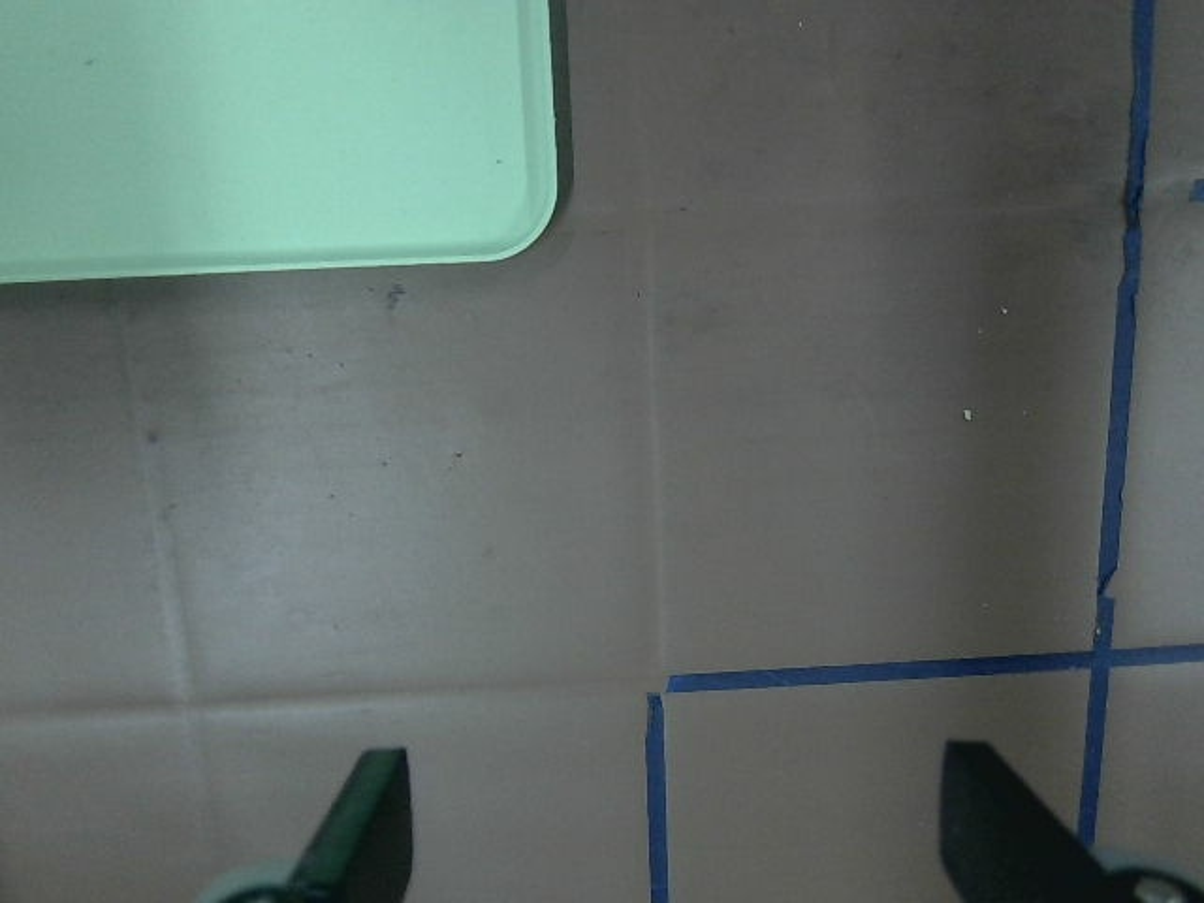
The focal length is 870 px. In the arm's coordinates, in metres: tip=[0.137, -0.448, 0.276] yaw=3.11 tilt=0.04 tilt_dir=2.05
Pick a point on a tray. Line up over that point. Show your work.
Tray: pixel (283, 132)
Spot straight below the gripper: (622, 492)
Offset right in the image: about -0.151 m
Offset up in the image: about 0.172 m
Image right, in the arm's axes = (cos(yaw), sin(yaw)) = (cos(3.11), sin(3.11)) = (-1.000, 0.032)
Image up, in the arm's axes = (-sin(yaw), cos(yaw)) = (-0.032, -1.000)
Move = offset right * image right + offset up * image up = -0.151 * (-1.000, 0.032) + 0.172 * (-0.032, -1.000) = (0.145, -0.177) m
Goal = tip + move = (0.137, -0.448) + (0.145, -0.177) = (0.282, -0.625) m
Length of the move = sqrt(0.145^2 + (-0.177)^2) = 0.229 m
Lined up before the move (within 0.02 m)? 0.229 >= 0.02, so no
